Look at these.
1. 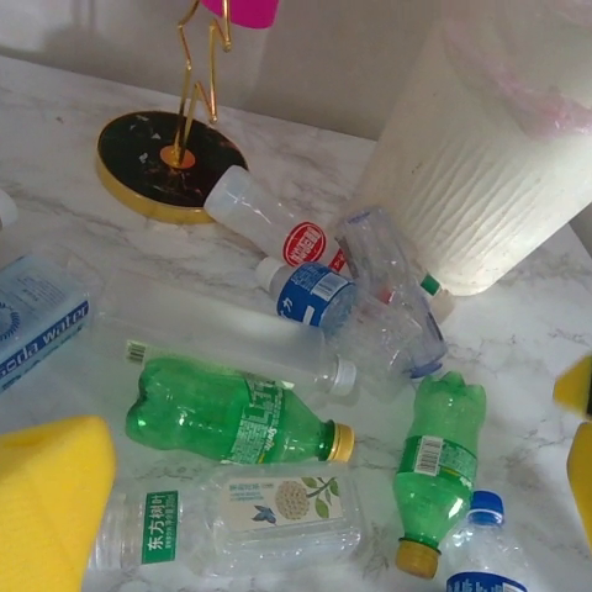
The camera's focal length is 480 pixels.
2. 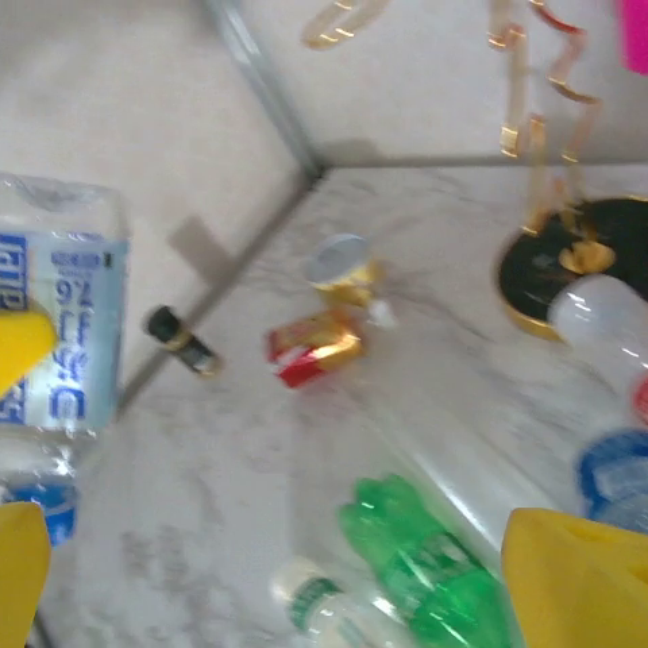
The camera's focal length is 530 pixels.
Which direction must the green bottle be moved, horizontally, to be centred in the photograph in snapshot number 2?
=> left
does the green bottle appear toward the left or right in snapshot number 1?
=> right
